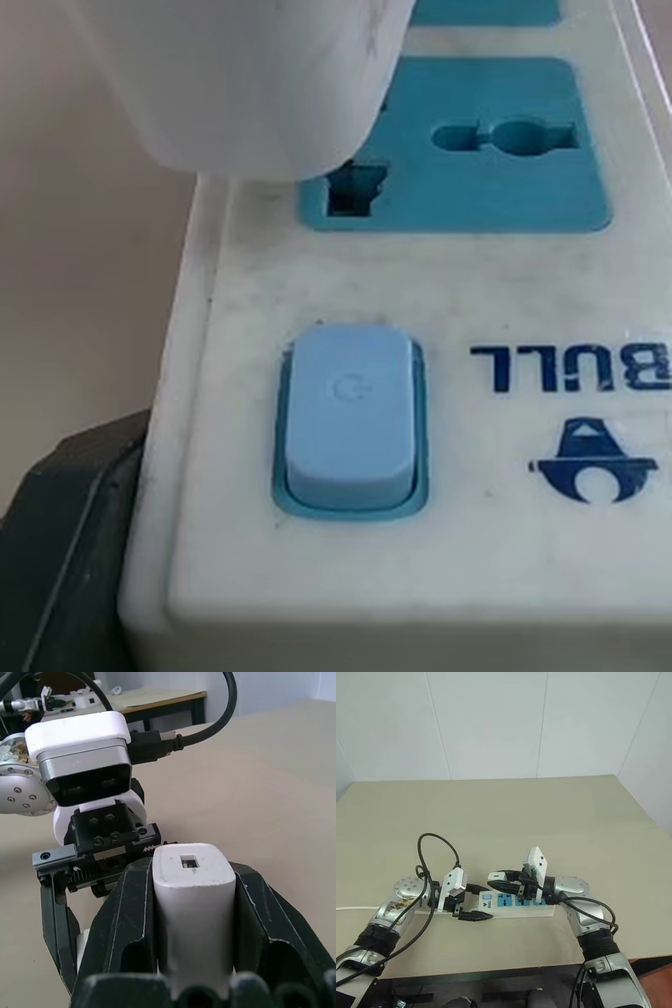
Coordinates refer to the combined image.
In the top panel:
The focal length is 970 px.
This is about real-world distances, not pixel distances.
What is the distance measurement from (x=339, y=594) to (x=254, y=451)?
0.053 ft

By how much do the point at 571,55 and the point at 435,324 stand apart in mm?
53

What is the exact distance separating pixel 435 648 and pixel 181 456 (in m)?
0.03

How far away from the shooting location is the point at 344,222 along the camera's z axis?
0.10 metres

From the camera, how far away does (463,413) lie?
0.09m

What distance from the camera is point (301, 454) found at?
0.08 meters

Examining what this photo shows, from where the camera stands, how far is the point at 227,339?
0.308 ft

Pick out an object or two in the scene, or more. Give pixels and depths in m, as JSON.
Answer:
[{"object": "blue switch", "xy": [347, 419], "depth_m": 0.083}]

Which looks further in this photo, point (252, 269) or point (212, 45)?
point (252, 269)

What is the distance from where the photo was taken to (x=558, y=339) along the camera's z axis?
0.305 ft

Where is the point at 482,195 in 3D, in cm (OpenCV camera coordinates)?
(1.6, -1.6, 10.7)

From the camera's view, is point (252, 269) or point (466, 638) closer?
point (466, 638)

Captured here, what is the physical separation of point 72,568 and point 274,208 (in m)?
0.05

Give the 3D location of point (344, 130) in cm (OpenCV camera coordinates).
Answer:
(0.1, -1.9, 9.0)

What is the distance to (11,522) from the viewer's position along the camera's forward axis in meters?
0.07

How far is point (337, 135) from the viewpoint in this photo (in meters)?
0.09

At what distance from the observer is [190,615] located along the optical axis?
74mm
